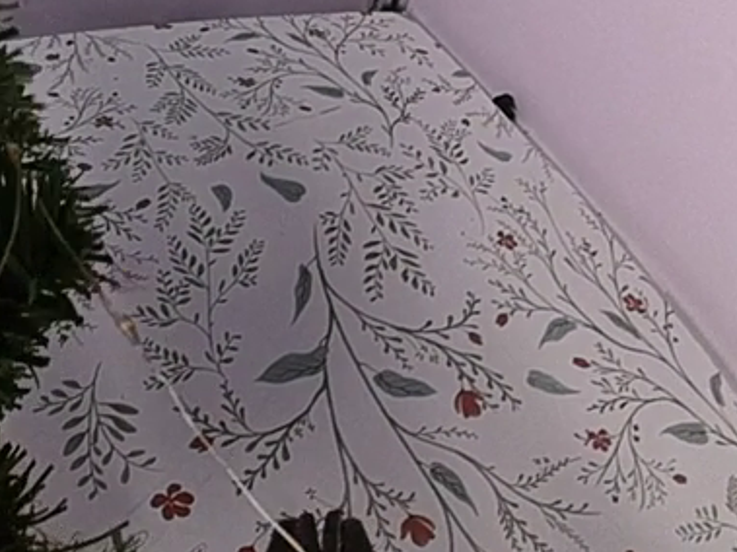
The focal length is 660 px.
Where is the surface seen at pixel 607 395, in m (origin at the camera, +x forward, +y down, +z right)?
(0.348, 0.067, 0.132)

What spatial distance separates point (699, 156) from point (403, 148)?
0.204m

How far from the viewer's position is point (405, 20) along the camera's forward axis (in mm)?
592

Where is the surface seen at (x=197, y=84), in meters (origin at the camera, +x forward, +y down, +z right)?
(0.455, -0.138, -0.124)

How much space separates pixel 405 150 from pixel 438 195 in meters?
0.047

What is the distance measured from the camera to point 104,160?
38.3 cm

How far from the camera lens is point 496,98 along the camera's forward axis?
54.1cm

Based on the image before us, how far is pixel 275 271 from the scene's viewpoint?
0.357 m

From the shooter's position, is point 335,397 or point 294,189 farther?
point 294,189

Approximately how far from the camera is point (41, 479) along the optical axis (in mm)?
249

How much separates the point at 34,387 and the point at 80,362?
0.027m

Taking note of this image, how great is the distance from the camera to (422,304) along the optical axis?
0.365 metres

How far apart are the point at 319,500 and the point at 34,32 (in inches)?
18.84

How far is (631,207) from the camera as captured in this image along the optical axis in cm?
45.7

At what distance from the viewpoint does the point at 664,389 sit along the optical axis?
0.359 metres

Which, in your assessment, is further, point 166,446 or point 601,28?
point 601,28
